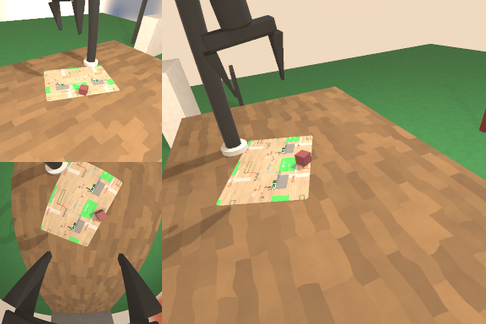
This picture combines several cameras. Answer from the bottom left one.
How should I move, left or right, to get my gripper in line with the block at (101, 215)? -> Right
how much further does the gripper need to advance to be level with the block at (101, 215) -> Approximately 22.8 cm
